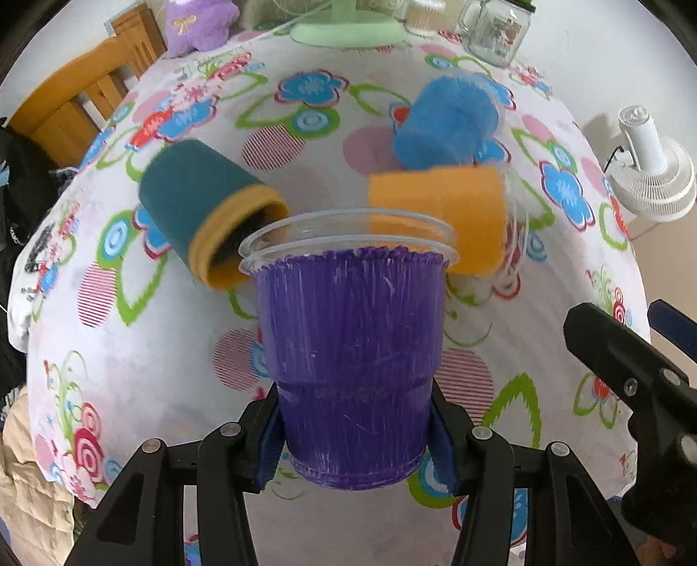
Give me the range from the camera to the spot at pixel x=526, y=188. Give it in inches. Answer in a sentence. From the viewpoint of this photo, the spot at pixel x=526, y=188 is 8.3 inches away.
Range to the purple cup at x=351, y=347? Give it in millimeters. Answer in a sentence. Seen from the camera, the purple cup at x=351, y=347 lies at a depth of 68 millimeters.
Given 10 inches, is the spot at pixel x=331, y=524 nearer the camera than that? yes
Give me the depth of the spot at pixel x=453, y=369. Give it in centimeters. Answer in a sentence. The camera sees the spot at pixel x=453, y=369 at a depth of 16.2 centimeters.
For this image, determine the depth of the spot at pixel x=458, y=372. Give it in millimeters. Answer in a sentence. The z-distance from the camera to the spot at pixel x=458, y=372 is 161 millimeters.
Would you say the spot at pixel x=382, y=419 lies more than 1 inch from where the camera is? yes
